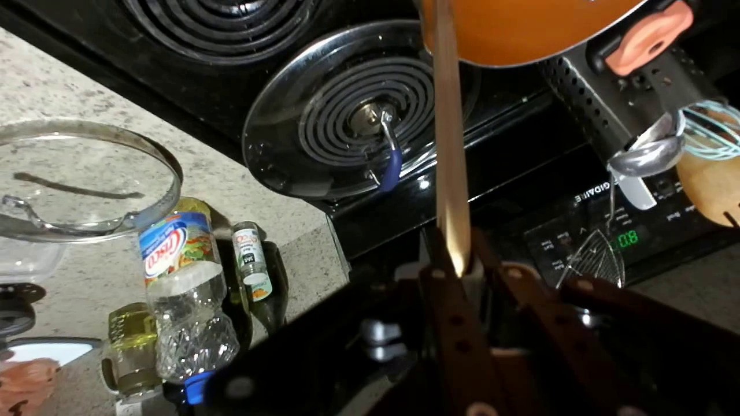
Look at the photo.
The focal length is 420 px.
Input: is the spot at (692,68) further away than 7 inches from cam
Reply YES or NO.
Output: YES
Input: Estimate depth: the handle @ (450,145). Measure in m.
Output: 0.161 metres
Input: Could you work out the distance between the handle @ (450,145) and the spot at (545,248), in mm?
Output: 461 millimetres
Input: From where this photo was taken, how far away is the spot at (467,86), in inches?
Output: 21.2 inches
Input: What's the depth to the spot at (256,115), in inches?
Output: 17.4 inches
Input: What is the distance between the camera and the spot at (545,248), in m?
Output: 0.569 metres
